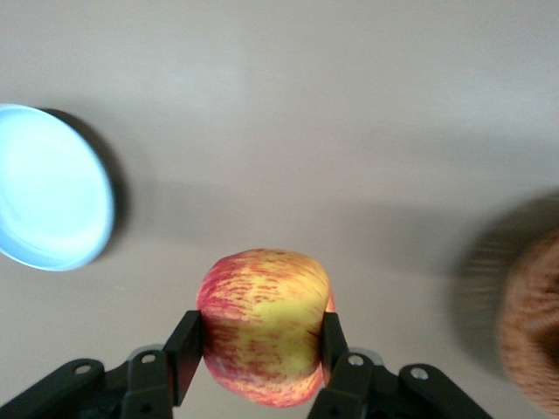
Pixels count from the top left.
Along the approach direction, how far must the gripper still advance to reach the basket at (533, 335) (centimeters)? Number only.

18.0

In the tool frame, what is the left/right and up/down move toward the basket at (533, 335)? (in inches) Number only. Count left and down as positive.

(-10.7, 3.2)

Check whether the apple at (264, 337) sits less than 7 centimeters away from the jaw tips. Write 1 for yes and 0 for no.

1

